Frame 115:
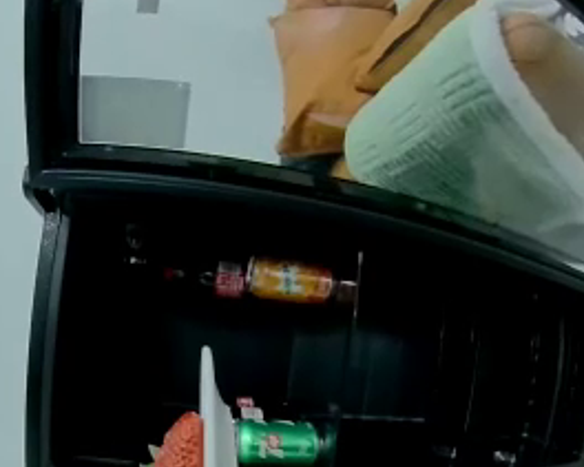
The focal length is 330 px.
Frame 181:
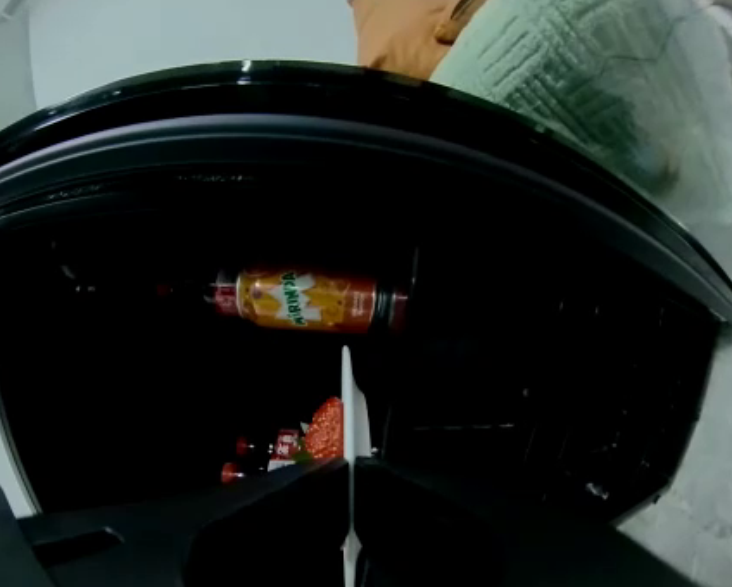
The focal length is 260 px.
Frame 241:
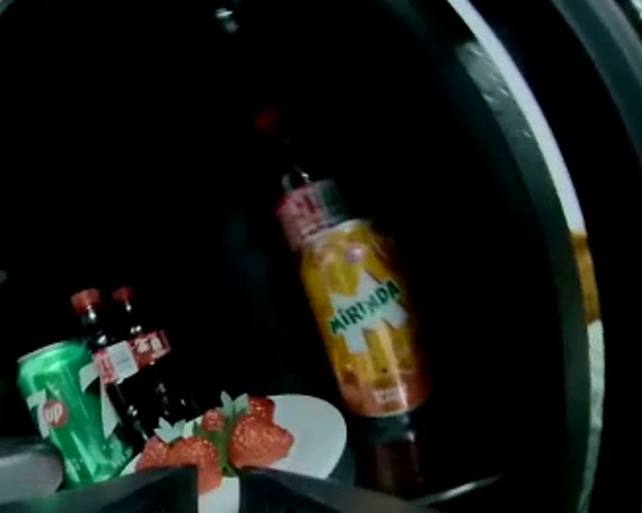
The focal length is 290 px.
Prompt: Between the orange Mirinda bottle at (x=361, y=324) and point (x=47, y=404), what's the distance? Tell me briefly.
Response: Around 216 mm, point to point.

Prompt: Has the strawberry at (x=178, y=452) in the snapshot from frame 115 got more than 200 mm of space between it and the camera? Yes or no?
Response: No

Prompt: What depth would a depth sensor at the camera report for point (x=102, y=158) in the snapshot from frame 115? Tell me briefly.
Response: The camera is 296 mm from point (x=102, y=158) in the snapshot from frame 115.

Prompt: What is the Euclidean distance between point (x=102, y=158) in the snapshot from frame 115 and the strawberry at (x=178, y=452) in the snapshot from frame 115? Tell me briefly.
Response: I get 280 mm.

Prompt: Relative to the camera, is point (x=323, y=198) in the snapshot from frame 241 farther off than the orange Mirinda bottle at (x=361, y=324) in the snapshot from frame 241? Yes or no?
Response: Yes

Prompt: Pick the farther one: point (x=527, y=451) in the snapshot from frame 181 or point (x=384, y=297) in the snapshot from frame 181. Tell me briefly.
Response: Point (x=527, y=451) in the snapshot from frame 181 is further away.

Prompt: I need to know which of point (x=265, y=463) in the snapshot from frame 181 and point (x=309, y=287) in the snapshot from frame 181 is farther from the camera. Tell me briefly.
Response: My answer is point (x=265, y=463) in the snapshot from frame 181.

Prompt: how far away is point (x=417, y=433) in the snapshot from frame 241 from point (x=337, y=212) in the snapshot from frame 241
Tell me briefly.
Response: roughly 158 mm

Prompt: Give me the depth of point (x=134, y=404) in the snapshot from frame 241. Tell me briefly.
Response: About 186 mm.

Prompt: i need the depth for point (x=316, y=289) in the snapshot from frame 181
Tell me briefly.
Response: Roughly 198 mm.

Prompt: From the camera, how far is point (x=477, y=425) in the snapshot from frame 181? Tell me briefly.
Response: Around 468 mm.

